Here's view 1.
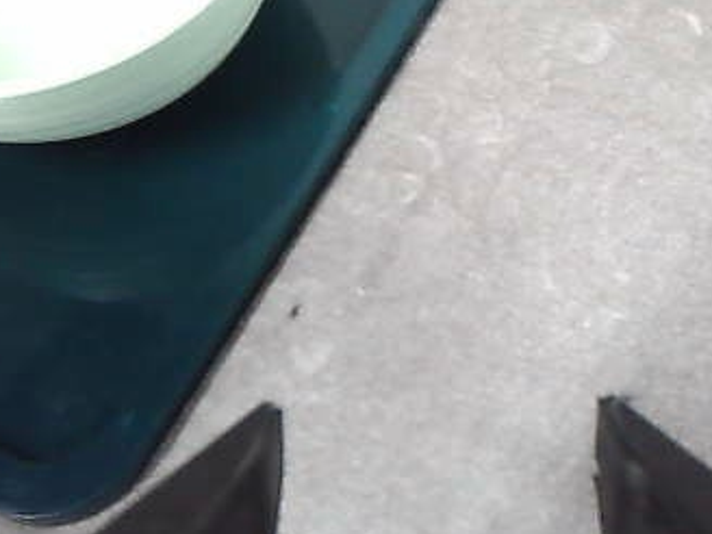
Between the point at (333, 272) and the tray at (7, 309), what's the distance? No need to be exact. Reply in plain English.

8 cm or so.

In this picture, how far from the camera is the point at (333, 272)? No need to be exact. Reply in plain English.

It's 26 cm away.

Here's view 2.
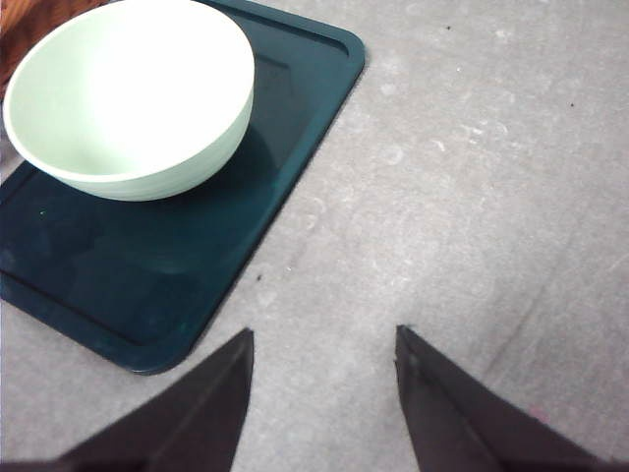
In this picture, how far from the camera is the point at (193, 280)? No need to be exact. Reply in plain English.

It's about 25 cm away.

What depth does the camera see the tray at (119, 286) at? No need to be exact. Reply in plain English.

It's 25 cm away.

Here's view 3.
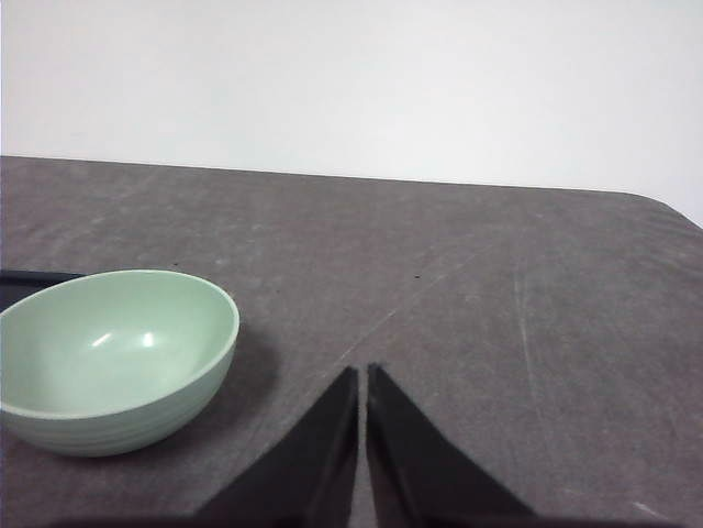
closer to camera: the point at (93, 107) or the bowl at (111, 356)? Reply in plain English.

The bowl at (111, 356) sits closer.

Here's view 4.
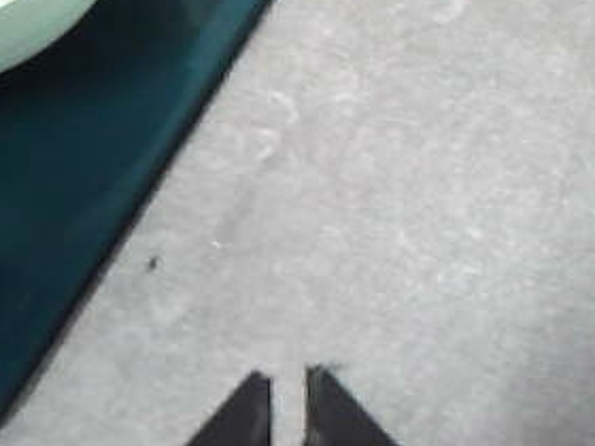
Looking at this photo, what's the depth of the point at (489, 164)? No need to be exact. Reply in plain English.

Around 26 cm.

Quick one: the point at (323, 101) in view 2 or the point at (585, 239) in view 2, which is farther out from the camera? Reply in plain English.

The point at (323, 101) in view 2 is the farther one.

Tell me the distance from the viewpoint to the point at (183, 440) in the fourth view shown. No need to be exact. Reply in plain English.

Close to 24 cm.

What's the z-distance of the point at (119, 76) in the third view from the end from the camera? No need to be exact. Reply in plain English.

Close to 28 cm.

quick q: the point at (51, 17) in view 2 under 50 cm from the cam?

yep

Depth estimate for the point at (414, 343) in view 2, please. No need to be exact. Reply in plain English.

That's 11 cm.

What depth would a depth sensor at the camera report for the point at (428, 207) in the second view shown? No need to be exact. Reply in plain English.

Around 27 cm.

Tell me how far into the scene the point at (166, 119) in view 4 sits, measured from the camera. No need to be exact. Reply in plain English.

I'd say 26 cm.

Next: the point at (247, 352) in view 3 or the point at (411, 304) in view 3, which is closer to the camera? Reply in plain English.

That would be the point at (247, 352) in view 3.

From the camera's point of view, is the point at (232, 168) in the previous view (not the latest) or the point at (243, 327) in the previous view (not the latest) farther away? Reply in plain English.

Farther: the point at (232, 168) in the previous view (not the latest)

